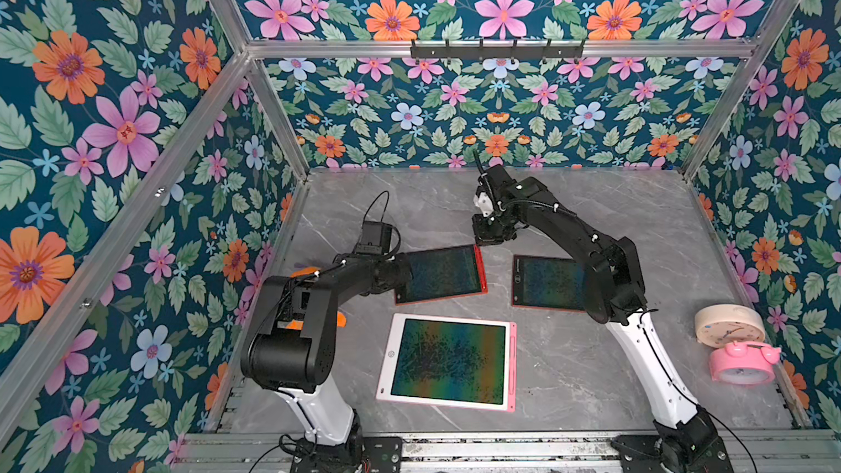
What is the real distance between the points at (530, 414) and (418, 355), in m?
0.263
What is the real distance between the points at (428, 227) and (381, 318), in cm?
27.6
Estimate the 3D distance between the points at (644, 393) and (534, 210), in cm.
36.7
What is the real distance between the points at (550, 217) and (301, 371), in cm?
45.5
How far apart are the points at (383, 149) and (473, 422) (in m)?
0.772
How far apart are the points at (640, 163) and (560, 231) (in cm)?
68.8
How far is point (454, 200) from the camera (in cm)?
116.0
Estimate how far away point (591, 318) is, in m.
0.696
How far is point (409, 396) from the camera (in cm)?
83.5
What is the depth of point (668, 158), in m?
1.241
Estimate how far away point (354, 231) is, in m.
1.095
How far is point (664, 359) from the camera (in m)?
0.667
